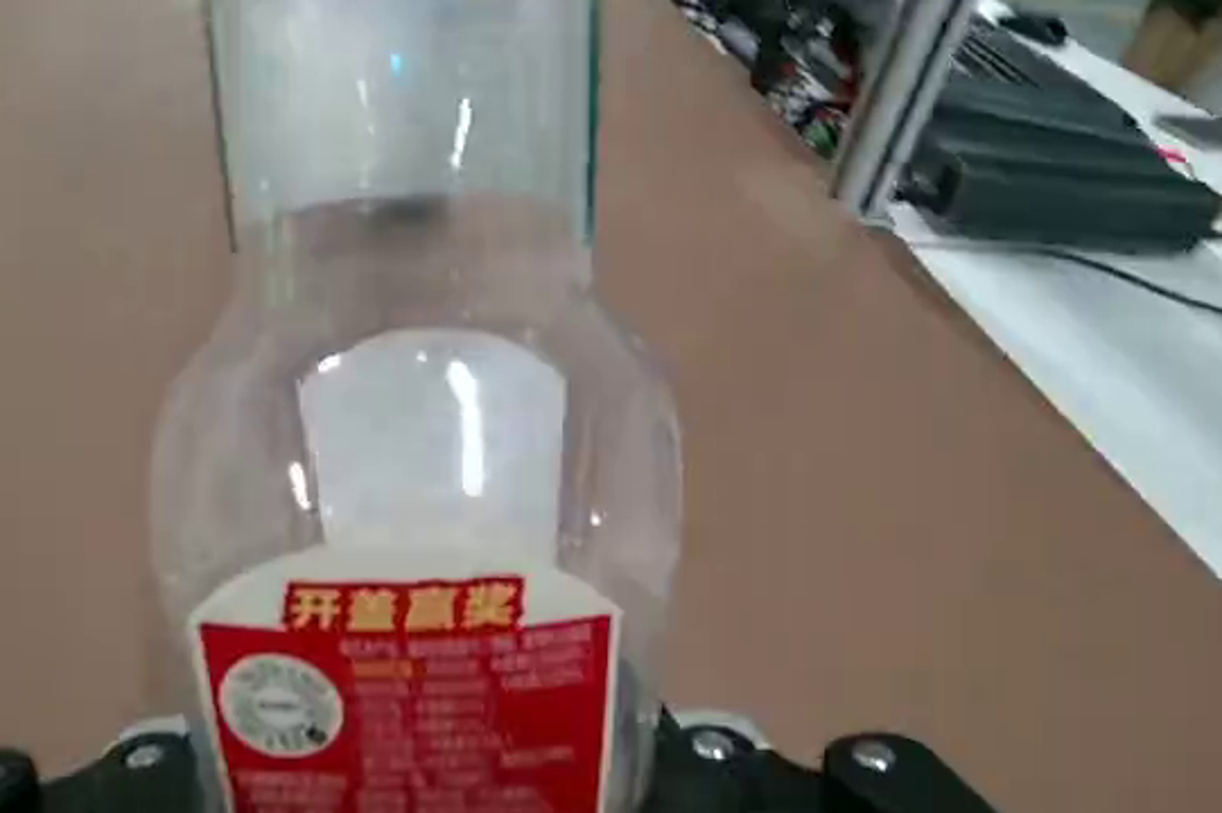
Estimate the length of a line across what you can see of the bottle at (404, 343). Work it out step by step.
True size ≈ 5.9 cm
Opposite edges: (206, 343), (633, 343)
Size in pixels = 633 − 206 = 427 px
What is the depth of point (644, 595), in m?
0.110
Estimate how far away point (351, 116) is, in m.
0.111
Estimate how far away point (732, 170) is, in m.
0.756
